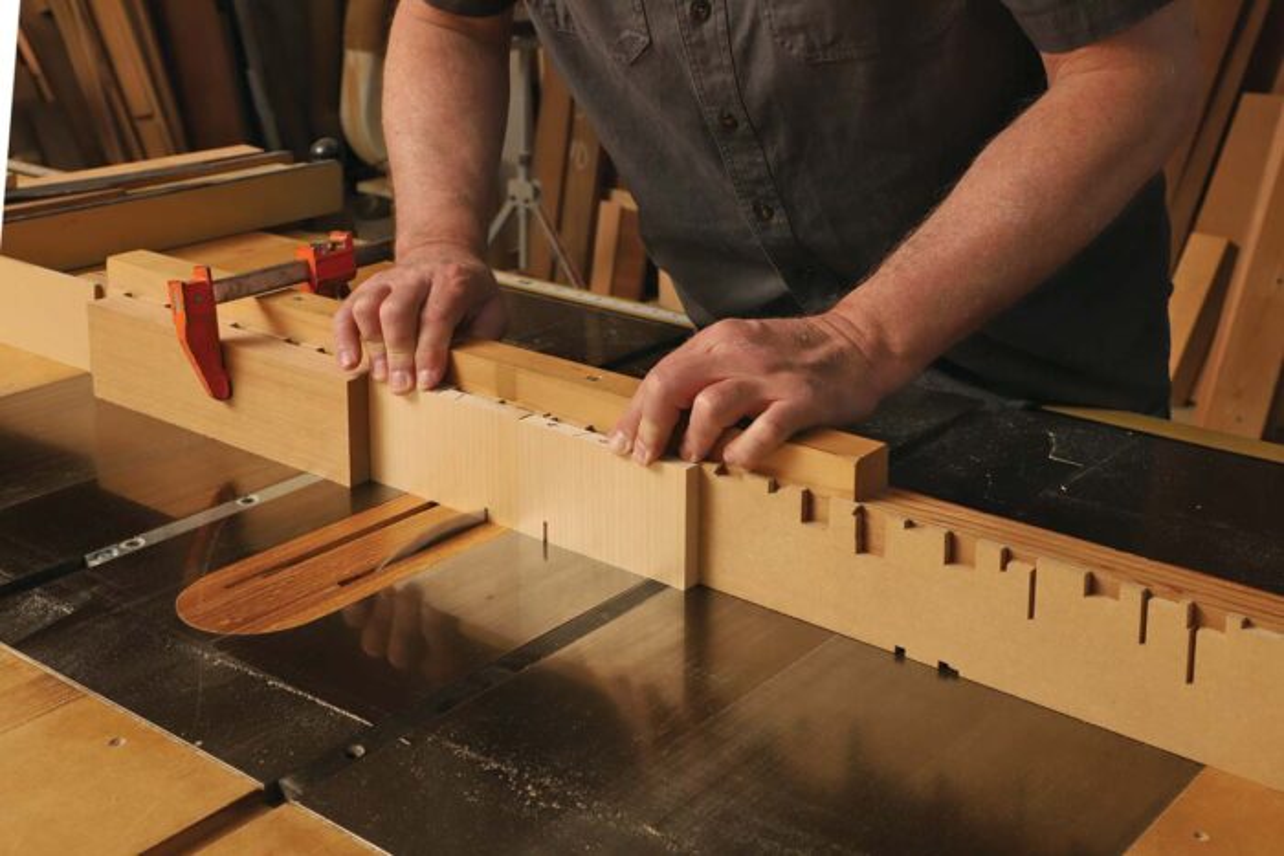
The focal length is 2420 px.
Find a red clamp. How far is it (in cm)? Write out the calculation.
Location: (200, 330)
Edge pixels: (193, 270), (219, 400)
Size in pixels = √((219 − 193)² + (400 − 270)²) = 133 px
Real size ≈ 8.2 cm
Distance from the camera = focal length × real size / size in pixels = 2420 × 8.2 / 133 = 149.2 cm
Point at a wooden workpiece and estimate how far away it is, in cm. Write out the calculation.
Location: (263, 389)
Edge pixels: (90, 338), (365, 437)
Size in pixels = √((365 − 90)² + (437 − 338)²) = 292 px
Real size ≈ 18.2 cm
Distance from the camera = focal length × real size / size in pixels = 2420 × 18.2 / 292 = 150.8 cm
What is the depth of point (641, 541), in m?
1.334
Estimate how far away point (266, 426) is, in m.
1.505
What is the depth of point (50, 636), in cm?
126.9
